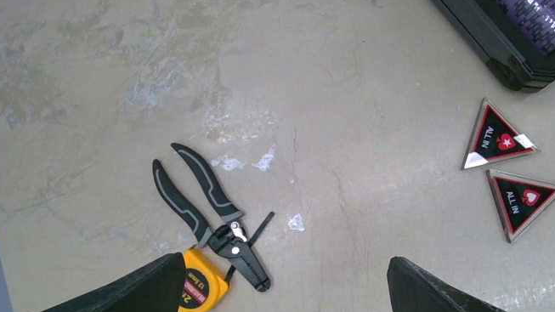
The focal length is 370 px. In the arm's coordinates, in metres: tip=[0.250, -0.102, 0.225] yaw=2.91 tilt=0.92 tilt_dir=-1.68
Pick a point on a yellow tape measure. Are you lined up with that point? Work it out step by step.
Yellow tape measure: pixel (201, 289)
Where the gripper would land if it went straight down: (329, 241)
Gap right in the picture: about -0.123 m
Gap up in the picture: about -0.048 m
Picture right, in the arm's axes = (cos(yaw), sin(yaw)) = (cos(2.91), sin(2.91)) = (-0.973, 0.230)
Picture up, in the arm's axes = (-sin(yaw), cos(yaw)) = (-0.230, -0.973)
Move = gap right * picture right + gap up * picture up = -0.123 * (-0.973, 0.230) + (-0.048) * (-0.230, -0.973) = (0.131, 0.018) m
Goal = tip + move = (0.250, -0.102) + (0.131, 0.018) = (0.381, -0.084) m
Distance to move = sqrt(0.131^2 + 0.018^2) = 0.132 m
Lined up (within 0.02 m)? 0.132 >= 0.02, so no
